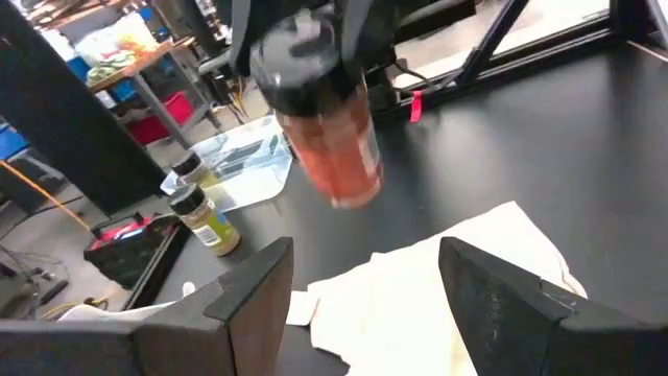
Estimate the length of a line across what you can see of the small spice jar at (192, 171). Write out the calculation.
True size ~ 5.6 cm
Opposite edges: (182, 159), (206, 187)
Size in pixels = sqrt((206 - 182)**2 + (187 - 159)**2) = 37 px
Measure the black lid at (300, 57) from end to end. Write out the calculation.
True size ~ 4.0 cm
Opposite edges: (280, 22), (328, 105)
Size in pixels = sqrt((328 - 280)**2 + (105 - 22)**2) = 96 px
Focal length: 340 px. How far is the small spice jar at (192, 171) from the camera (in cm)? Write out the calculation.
Distance from the camera = focal length * true size / size in pixels = 340 * 5.6 / 37 = 51.5 cm
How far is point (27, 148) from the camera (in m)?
2.849
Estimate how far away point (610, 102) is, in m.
0.394
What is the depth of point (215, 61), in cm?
93.5
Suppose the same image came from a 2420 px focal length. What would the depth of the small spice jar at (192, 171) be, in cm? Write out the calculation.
Distance from the camera = focal length * true size / size in pixels = 2420 * 5.6 / 37 = 366.3 cm
